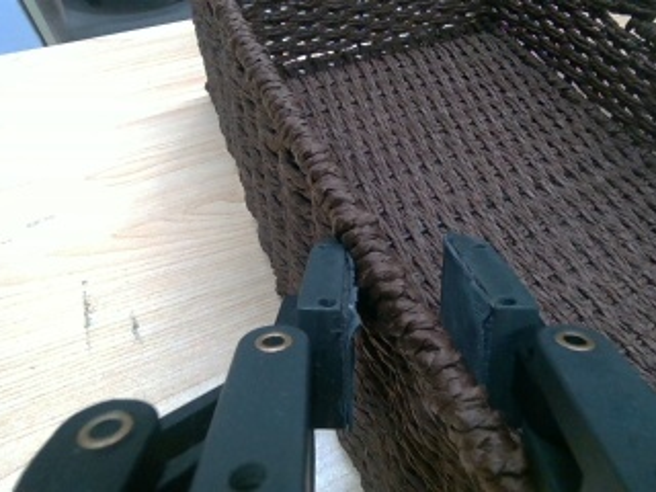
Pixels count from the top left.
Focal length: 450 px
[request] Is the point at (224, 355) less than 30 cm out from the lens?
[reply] yes
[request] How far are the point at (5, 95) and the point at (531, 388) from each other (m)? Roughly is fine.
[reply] 0.41
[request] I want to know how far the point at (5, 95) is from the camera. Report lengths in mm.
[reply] 345
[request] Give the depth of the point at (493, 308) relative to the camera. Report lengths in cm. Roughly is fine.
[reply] 7
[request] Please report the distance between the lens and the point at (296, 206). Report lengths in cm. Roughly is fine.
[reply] 15
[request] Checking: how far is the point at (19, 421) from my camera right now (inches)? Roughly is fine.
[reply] 8
